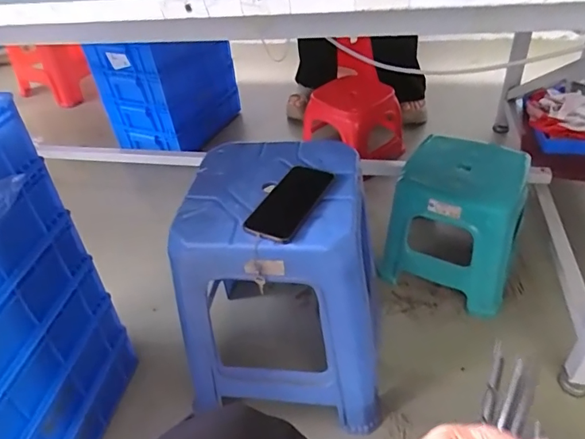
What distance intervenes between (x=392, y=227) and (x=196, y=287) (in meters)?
0.494

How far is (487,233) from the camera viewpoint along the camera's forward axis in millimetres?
892

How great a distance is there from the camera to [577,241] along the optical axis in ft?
3.944

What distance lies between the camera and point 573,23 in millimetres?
452

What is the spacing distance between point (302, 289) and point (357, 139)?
0.523 meters

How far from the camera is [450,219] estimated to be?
3.033 feet

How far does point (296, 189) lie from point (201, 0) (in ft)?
1.105

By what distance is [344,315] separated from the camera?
70.0 cm

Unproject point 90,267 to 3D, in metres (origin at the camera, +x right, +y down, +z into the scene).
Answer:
(-0.366, 0.087, 0.836)

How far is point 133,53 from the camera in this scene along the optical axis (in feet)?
4.732

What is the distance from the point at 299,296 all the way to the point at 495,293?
1.419ft

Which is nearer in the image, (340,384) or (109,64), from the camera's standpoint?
(340,384)

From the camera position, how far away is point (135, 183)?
150.4 centimetres

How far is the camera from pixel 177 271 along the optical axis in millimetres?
664

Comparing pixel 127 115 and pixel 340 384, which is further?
pixel 127 115

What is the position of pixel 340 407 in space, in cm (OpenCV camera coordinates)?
(8.2, 32.3, 80.7)

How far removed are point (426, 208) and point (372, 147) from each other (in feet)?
1.662

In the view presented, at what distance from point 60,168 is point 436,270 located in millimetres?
1206

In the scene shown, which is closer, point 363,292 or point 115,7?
point 115,7

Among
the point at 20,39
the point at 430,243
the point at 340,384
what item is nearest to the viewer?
the point at 20,39

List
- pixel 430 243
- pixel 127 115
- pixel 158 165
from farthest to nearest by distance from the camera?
pixel 127 115 > pixel 158 165 > pixel 430 243

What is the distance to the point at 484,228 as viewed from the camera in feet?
2.898

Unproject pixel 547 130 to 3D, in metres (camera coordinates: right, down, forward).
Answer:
(0.654, -0.227, 1.174)
